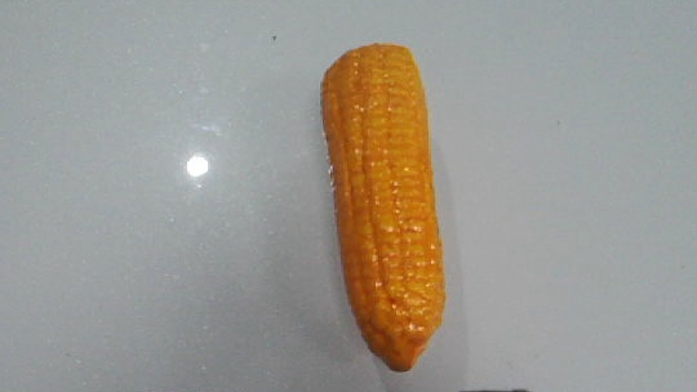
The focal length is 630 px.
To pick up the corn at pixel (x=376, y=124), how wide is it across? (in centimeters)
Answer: roughly 3.7 centimeters
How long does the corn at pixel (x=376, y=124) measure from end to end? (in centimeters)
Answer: roughly 13.2 centimeters
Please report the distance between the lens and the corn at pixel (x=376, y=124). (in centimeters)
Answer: roughly 24.8 centimeters
